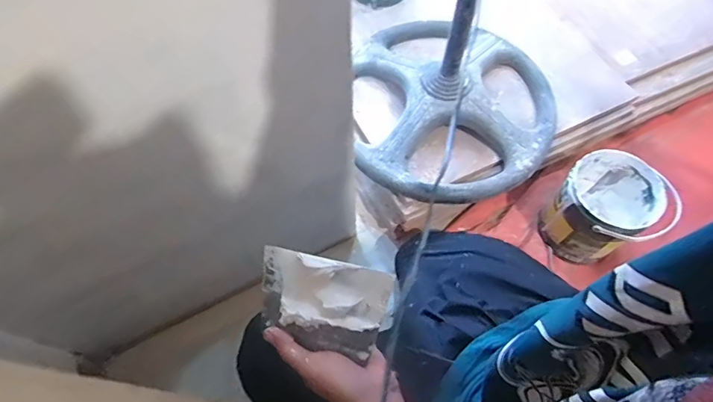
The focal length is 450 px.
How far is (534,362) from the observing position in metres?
0.38

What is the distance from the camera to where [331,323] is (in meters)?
0.43

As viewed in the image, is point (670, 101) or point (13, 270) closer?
point (13, 270)

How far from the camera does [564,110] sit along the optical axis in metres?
1.08

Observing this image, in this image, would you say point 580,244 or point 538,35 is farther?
point 538,35

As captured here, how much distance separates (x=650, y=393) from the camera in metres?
0.22

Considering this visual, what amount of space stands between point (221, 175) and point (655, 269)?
507 millimetres

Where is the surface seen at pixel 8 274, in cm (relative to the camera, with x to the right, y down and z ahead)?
(-41.9, 8.9, 54.8)

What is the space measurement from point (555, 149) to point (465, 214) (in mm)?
240

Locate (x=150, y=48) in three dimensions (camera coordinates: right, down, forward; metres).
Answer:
(-0.184, -0.135, 0.405)

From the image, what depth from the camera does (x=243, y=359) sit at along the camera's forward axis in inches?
25.94

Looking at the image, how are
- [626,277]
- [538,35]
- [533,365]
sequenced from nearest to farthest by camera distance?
[626,277] < [533,365] < [538,35]

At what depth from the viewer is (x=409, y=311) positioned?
0.70 m

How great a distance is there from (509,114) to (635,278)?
2.762 feet

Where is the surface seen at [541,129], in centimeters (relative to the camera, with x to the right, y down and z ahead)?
(38.6, -14.9, 95.1)

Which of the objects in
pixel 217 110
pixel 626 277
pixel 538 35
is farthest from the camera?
pixel 538 35

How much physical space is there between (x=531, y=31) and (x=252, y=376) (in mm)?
1106

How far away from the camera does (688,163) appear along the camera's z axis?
3.593 ft

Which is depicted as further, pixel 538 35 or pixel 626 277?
pixel 538 35

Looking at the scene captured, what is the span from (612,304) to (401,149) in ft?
2.21

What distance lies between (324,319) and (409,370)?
226mm

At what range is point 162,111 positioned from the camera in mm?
469

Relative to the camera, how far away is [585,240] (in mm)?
903
